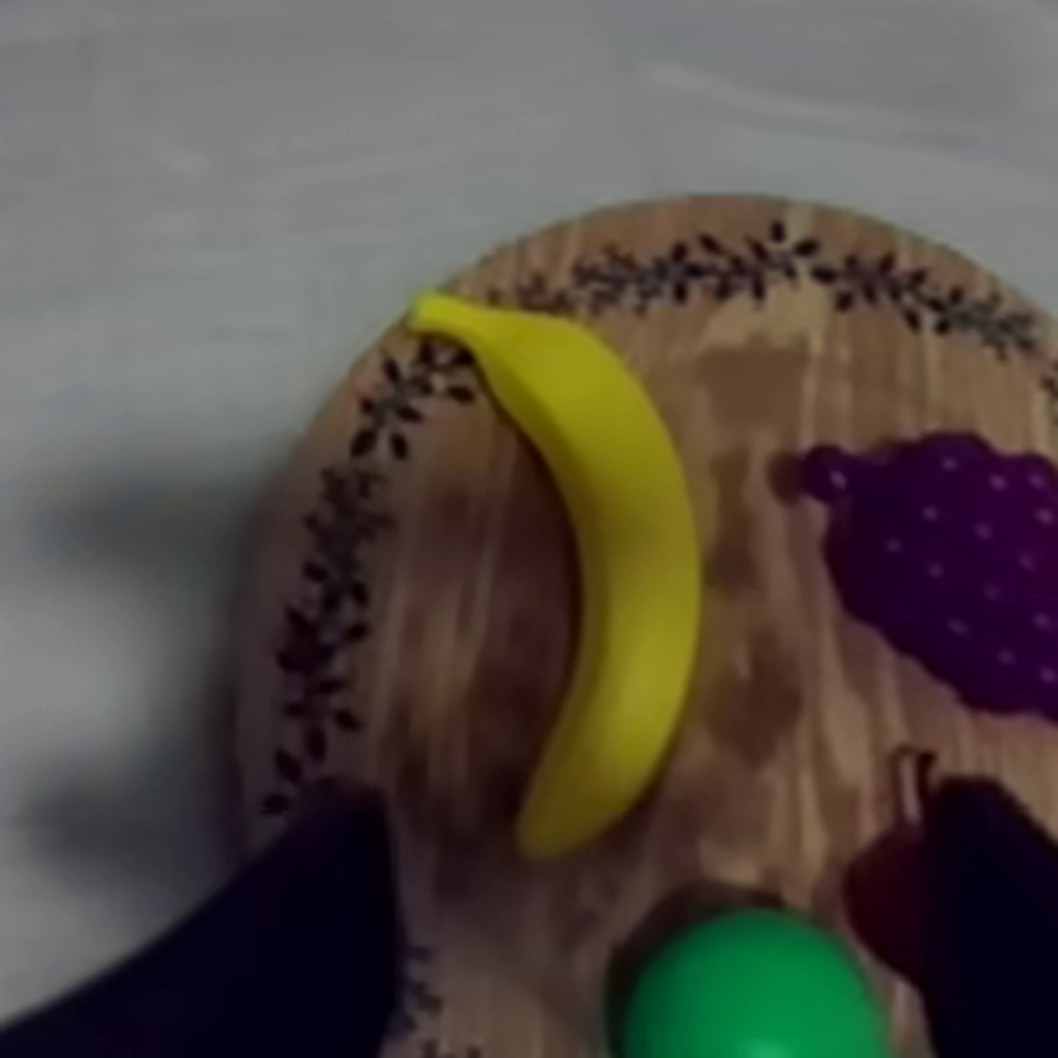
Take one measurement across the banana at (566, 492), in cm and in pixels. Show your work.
True size ≈ 12.6 cm
Edges: (530, 315), (631, 804)
Size in pixels = sqrt((631 - 530)^2 + (804 - 315)^2) = 499 px
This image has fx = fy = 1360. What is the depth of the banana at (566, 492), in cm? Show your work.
Distance = focal length * true size / size in pixels = 1360 * 12.6 / 499 = 34.3 cm
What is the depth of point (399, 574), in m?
0.34
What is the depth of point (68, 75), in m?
0.34
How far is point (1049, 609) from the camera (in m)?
0.35
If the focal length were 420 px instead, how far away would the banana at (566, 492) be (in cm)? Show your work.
Distance = focal length * true size / size in pixels = 420 * 12.6 / 499 = 10.6 cm
